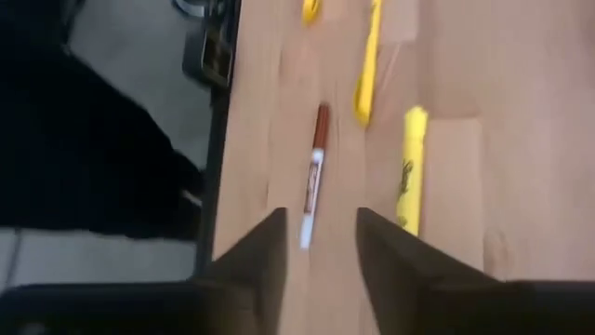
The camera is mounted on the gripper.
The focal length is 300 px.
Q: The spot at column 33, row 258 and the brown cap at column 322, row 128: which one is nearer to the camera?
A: The brown cap at column 322, row 128, it seems.
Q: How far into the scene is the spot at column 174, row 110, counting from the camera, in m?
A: It's 1.425 meters away.
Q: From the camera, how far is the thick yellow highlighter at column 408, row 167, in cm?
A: Somewhere near 24.1 centimeters.
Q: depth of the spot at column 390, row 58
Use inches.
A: It's 11.0 inches away.
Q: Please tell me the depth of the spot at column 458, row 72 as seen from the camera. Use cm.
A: The depth is 25.7 centimeters.
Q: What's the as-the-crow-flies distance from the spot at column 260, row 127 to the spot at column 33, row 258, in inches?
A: Roughly 77.3 inches.
